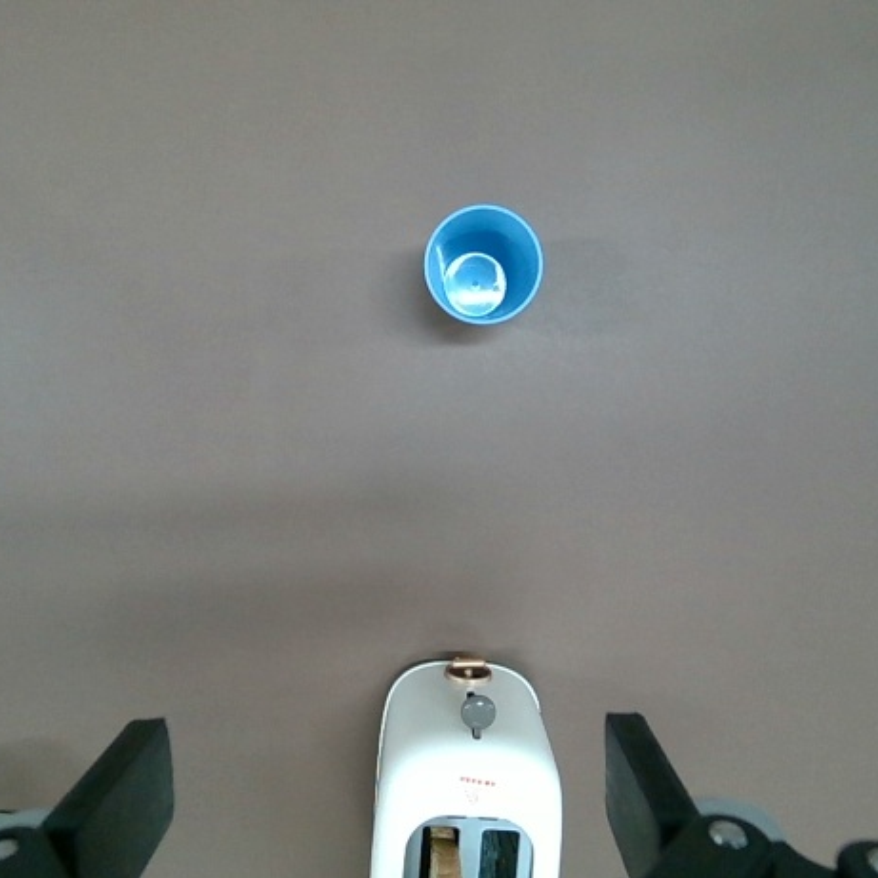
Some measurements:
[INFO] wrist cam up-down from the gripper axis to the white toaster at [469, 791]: Down by 20.1 cm
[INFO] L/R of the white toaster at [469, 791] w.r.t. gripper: Right
